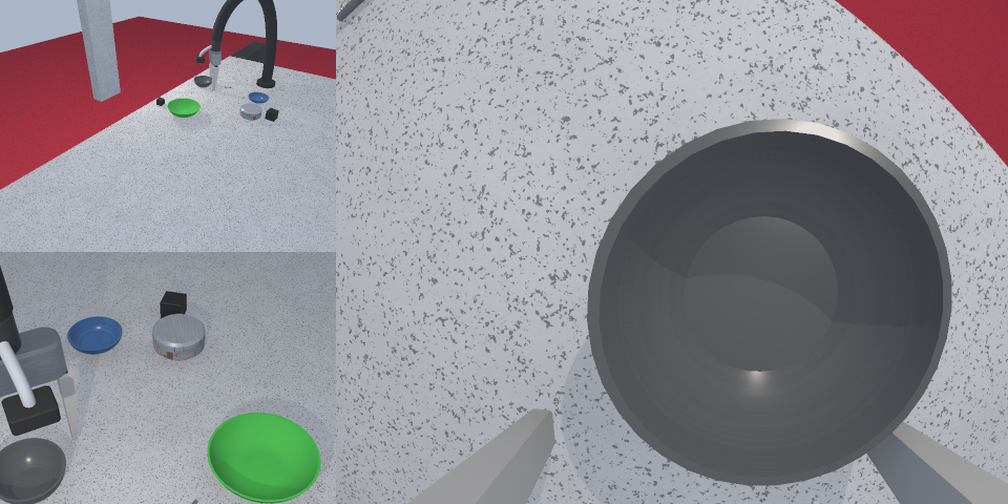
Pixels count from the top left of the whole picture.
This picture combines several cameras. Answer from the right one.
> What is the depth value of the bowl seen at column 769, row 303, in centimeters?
Approximately 13.2 cm
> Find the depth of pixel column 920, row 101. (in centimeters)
Approximately 13.0 cm
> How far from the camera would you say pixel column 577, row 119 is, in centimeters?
Approximately 13.4 cm
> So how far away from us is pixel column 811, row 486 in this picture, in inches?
Approximately 5.5 in
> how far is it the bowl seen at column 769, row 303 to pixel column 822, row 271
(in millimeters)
Approximately 20 mm
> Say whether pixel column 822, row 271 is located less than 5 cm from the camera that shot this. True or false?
False
